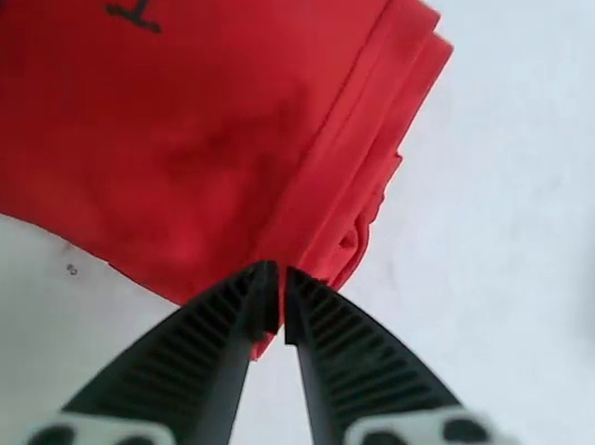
Prompt: From the camera, how far is the surface at [498, 155]?
Response: 7.5 in.

Prompt: Distance of the surface at [386, 138] from the lens?
Response: 6.4 in.

Prompt: distance camera the surface at [393, 427]
Response: 3.0 in.

Prompt: Say how far the surface at [386, 138] is from the surface at [106, 182].
Response: 3.7 in.

Prompt: ok so the surface at [64, 286] and the surface at [267, 271], which one is further away from the camera in this shot
Response: The surface at [64, 286].

Prompt: So how far away from us is the surface at [106, 182] in this picture?
Response: 6.6 in.

